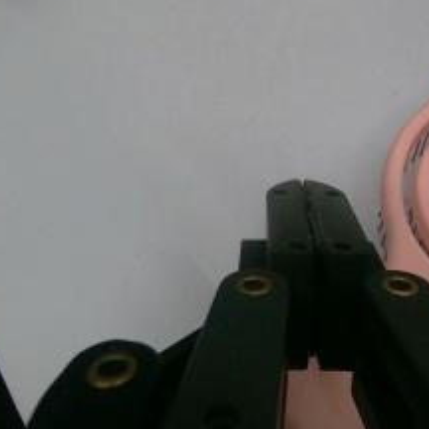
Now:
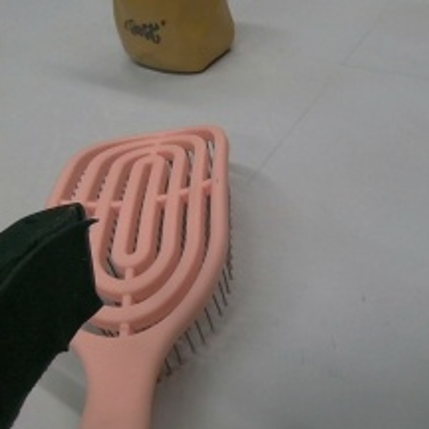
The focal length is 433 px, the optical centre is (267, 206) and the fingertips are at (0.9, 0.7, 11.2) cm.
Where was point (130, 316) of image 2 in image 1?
out of view
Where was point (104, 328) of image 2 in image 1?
[425, 243]
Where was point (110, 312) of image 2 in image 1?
out of view
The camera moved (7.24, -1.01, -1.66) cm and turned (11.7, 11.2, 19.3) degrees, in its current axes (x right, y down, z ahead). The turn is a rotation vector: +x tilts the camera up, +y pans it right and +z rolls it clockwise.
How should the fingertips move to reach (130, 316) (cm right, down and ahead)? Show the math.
In image 1: out of view, so can't triangulate
Estimated depth ≈ 13.7 cm
Right of the camera = (x - centre x) × depth / focal length = (130 - 267) × 13.7 / 433 = -4.3 cm
Down from the camera = (y - centre y) × depth / focal length = (316 - 206) × 13.7 / 433 = 3.5 cm
Offset = (right, down, depth) - fingertips = (-4.3, 3.5, 13.7) - (0.9, 0.7, 11.2) = (-5.2, 2.8, 2.5) cm
If I closed now, would that point be between the fingertips? no
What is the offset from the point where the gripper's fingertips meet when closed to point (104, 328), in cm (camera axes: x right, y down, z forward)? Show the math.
In image 1: (425, 243)
Lens distortion: small
Corrected for the turn = (425, 243) rotated by (-11.7, -11.2, -19.3) degrees = (356, 289)
Parallax in x = 356 - 104 = 252 px
Pixels from centre = 356 - 267 = 89 px
Depth = (focal length × move right - pixels from centre × move ahead) / parallax = (433 × 7.24 - 89 × (-1.66)) / 252 = (3134.92 - (-147.74)) / 252 = 3282.66 / 252 = 13.0 cm
Right of the camera = (x - centre x) × depth / focal length = (104 - 267) × 13.0 / 433 = -4.9 cm
Down from the camera = (y - centre y) × depth / focal length = (328 - 206) × 13.0 / 433 = 3.7 cm
Offset = (right, down, depth) - fingertips = (-4.9, 3.7, 13.0) - (0.9, 0.7, 11.2) = (-5.8, 3.0, 1.8) cm
If I closed now, would that point be between the fingertips? no
